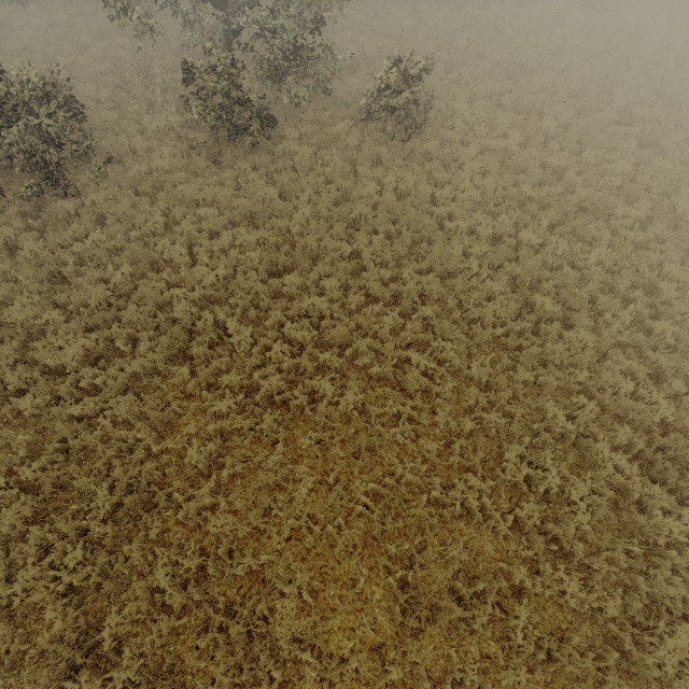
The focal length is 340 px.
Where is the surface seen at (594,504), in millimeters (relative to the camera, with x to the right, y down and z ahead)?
(4388, 2803, 6039)

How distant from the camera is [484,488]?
6098mm

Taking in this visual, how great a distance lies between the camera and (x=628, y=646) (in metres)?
5.12

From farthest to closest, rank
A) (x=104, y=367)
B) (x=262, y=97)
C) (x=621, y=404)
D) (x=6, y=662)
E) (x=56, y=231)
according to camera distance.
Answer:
1. (x=262, y=97)
2. (x=56, y=231)
3. (x=104, y=367)
4. (x=621, y=404)
5. (x=6, y=662)

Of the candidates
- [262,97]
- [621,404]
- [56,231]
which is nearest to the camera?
[621,404]

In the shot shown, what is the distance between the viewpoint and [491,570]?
570 cm

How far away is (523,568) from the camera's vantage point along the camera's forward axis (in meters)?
5.61

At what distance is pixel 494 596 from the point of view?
538 centimetres

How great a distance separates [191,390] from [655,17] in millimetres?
31185

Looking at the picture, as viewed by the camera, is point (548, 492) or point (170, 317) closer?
point (548, 492)

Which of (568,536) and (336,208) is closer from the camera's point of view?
(568,536)

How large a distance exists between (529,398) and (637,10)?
29.5m

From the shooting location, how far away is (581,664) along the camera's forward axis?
4.77 meters

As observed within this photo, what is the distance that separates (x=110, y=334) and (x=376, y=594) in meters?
7.62

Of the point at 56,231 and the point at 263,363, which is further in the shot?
the point at 56,231

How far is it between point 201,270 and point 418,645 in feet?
28.8

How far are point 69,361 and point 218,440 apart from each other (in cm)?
369

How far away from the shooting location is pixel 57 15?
17.7 metres

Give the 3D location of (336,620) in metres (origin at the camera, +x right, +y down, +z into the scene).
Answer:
(-0.12, 4.25, 5.30)

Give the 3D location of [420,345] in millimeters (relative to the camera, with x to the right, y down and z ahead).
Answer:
(1809, 13, 8211)

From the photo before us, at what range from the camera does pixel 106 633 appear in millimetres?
4891

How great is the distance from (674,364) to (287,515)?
8.68 m

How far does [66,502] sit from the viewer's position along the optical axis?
624 cm
